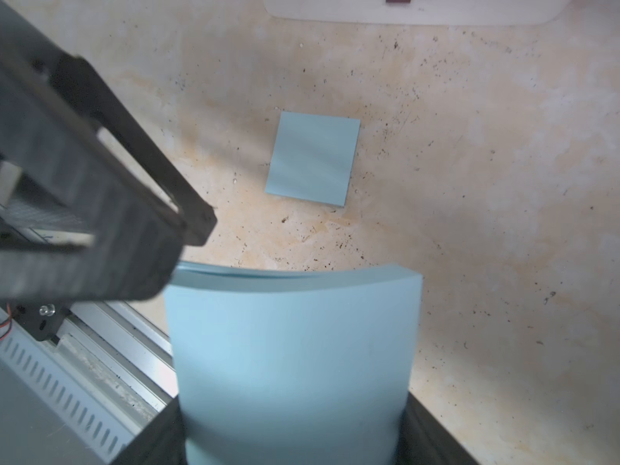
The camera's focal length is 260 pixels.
please estimate depth for pixel (x=572, y=30)
Measure in centimeters. Just the number.
23.2
please estimate depth for pixel (x=12, y=445)
Measure in centimeters. Just the number.
24.6
please estimate depth for pixel (x=320, y=269)
Measure in centimeters. Just the number.
23.4
please estimate depth for the single blue note at (x=313, y=159)
Measure in centimeters. Just the number.
24.5
